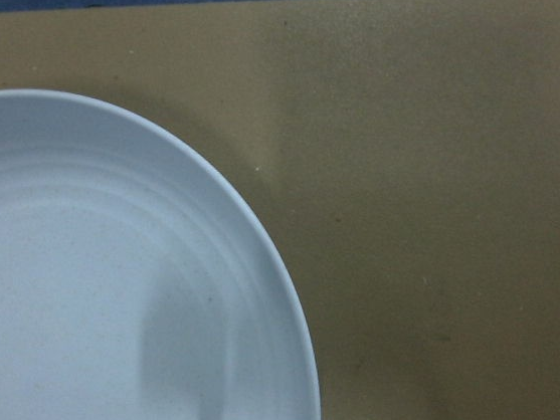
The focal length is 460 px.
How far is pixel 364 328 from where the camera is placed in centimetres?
17.2

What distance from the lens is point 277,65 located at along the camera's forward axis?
188 millimetres

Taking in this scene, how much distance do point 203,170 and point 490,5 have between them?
126mm

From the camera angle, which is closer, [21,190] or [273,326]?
[273,326]

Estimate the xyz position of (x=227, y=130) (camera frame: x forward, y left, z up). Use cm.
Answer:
(18.9, 2.1, 3.2)

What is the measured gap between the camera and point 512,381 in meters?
0.162

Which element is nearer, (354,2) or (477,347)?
(477,347)

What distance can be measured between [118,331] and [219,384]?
0.147ft

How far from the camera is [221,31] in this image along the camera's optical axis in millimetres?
194

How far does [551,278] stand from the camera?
164 mm

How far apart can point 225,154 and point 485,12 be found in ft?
0.375

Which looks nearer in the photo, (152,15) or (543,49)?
(543,49)

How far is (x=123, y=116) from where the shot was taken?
0.169 metres

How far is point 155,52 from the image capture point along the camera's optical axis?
197mm

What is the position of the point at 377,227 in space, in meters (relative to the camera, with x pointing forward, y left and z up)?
(0.175, -0.037, -0.007)

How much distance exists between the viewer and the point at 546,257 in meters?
0.165

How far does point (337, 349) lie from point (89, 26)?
170mm

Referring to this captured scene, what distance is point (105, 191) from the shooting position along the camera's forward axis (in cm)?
18.3

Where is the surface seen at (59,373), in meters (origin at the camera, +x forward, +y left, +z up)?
(0.181, 0.086, -0.064)

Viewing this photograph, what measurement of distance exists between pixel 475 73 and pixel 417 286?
84 millimetres

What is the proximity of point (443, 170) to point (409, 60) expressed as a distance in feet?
0.147
